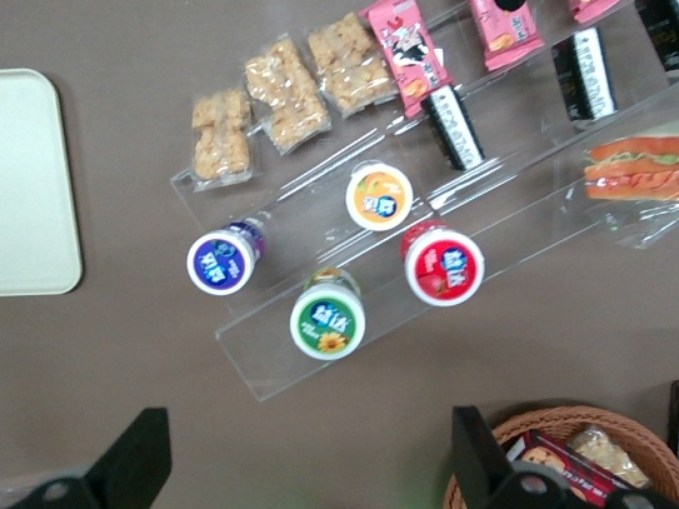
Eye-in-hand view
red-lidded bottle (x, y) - (444,267)
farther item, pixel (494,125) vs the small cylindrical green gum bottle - pixel (494,125)
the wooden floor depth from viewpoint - no wooden floor in this image
